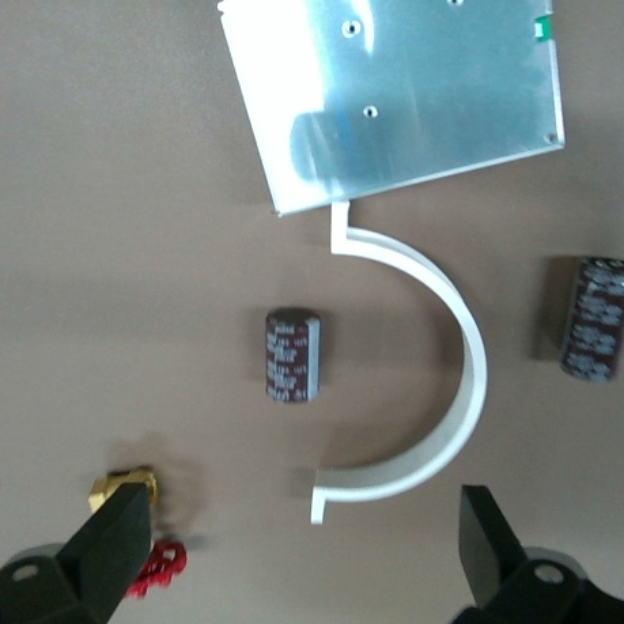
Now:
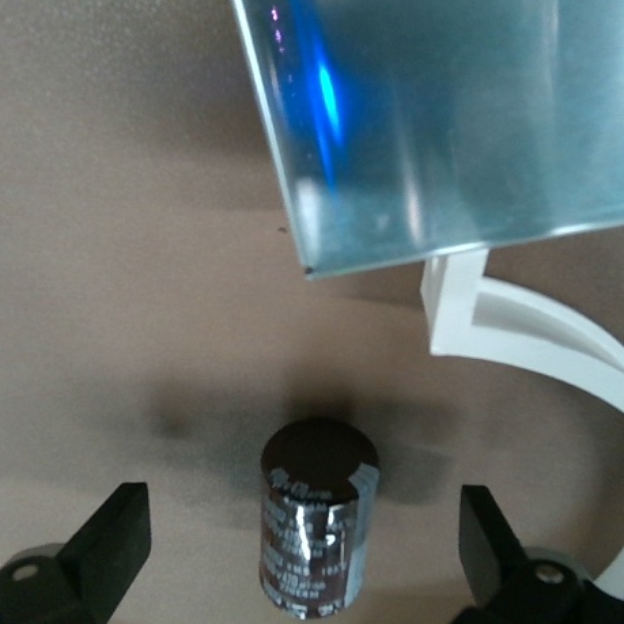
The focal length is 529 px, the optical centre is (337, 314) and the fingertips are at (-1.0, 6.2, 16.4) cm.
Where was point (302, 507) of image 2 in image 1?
[283, 331]
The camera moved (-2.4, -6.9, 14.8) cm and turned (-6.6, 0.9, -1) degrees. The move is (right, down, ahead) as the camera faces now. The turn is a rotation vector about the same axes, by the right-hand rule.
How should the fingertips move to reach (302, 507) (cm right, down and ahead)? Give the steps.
Same point in image 1: (283, 331)
Lens distortion: small
Without the rotation = (283, 331) rotated by (6.6, -0.9, 1) degrees = (275, 269)
Parallax in y = 269 - 507 = -238 px
Pixels from centre = 269 - 314 = -45 px
Depth = (focal length * move down - pixels from centre * move ahead) / parallax = (529 * (-6.9) - (-45) * 14.8) / (-238) = (-3650.1 - (-666)) / (-238) = -2984.1 / (-238) = 12.5 cm
Right of the camera = (x - centre x) * depth / focal length = (302 - 337) * 12.5 / 529 = -0.8 cm
Down from the camera = (y - centre y) * depth / focal length = (507 - 314) * 12.5 / 529 = 4.6 cm
From the fingertips = (right, down, depth) - fingertips = (-0.8, 4.6, 12.5) - (-1.0, 6.2, 16.4) = (0.2, -1.6, -3.9) cm
Between the fingers? no
